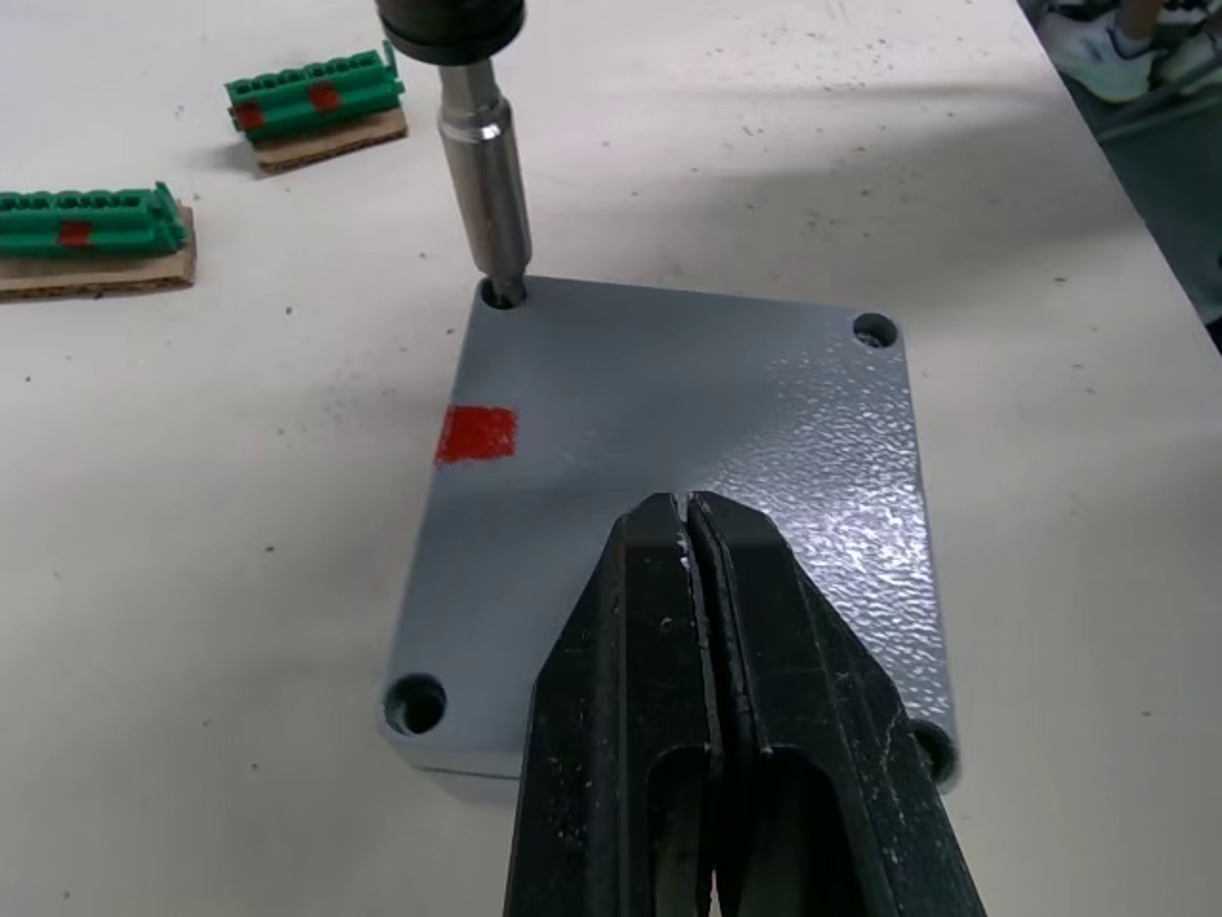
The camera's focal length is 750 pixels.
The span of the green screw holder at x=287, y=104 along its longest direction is 1.8 inches.
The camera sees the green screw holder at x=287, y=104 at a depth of 8.1 inches.
